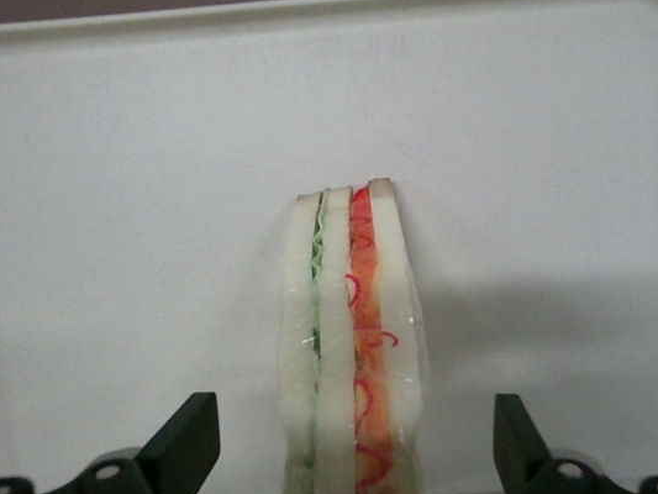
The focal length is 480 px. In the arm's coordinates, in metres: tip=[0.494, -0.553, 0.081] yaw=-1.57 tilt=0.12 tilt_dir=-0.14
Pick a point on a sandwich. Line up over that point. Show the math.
Sandwich: at (348, 353)
Spot straight below the gripper: (360, 401)
Error right in the picture ≈ -0.004 m
Error up in the picture ≈ 0.017 m
Picture right, in the arm's axes = (cos(yaw), sin(yaw)) = (cos(-1.57), sin(-1.57)) = (0.001, -1.000)
Picture up, in the arm's axes = (-sin(yaw), cos(yaw)) = (1.000, 0.001)
Move = error right × picture right + error up × picture up = -0.004 × (0.001, -1.000) + 0.017 × (1.000, 0.001) = (0.017, 0.004) m
Goal = tip + move = (0.494, -0.553) + (0.017, 0.004) = (0.511, -0.549) m
Distance to move = √(0.017² + 0.004²) = 0.017 m
Lined up to begin with (within 0.02 m)? 0.017 < 0.02, so yes
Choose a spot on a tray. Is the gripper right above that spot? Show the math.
Tray: at (590, 132)
Spot straight below the gripper: (360, 401)
Error right in the picture ≈ 0.109 m
Error up in the picture ≈ 0.105 m
Picture right, in the arm's axes = (cos(yaw), sin(yaw)) = (cos(-1.57), sin(-1.57)) = (0.001, -1.000)
Picture up, in the arm's axes = (-sin(yaw), cos(yaw)) = (1.000, 0.001)
Move = error right × picture right + error up × picture up = 0.109 × (0.001, -1.000) + 0.105 × (1.000, 0.001) = (0.105, -0.109) m
Goal = tip + move = (0.494, -0.553) + (0.105, -0.109) = (0.599, -0.662) m
Distance to move = √(0.105² + (-0.109)²) = 0.151 m
Lined up (within 0.02 m)? 0.151 ≥ 0.02, so no
